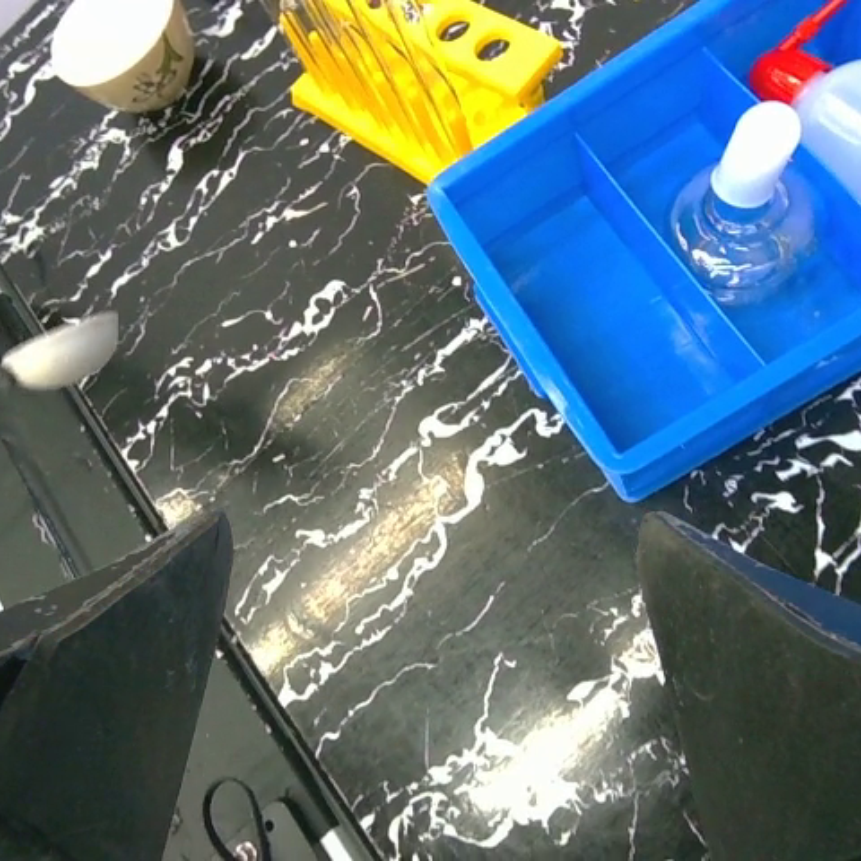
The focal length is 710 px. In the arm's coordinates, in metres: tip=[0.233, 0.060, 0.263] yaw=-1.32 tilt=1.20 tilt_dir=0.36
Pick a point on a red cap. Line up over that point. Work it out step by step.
Red cap: at (779, 76)
Going straight down, the gripper lands at: (567, 613)
Offset right in the image ~ 0.141 m
Offset up in the image ~ 0.282 m
Image right, in the arm's axes = (cos(yaw), sin(yaw)) = (cos(-1.32), sin(-1.32)) = (0.248, -0.969)
Image up, in the arm's axes = (-sin(yaw), cos(yaw)) = (0.969, 0.248)
Move = offset right * image right + offset up * image up = 0.141 * (0.248, -0.969) + 0.282 * (0.969, 0.248) = (0.308, -0.067) m
New position = tip + move = (0.233, 0.060) + (0.308, -0.067) = (0.541, -0.007) m
Length of the move = sqrt(0.308**2 + (-0.067)**2) = 0.315 m
Lined up before moving (within 0.02 m)? 0.315 >= 0.02, so no
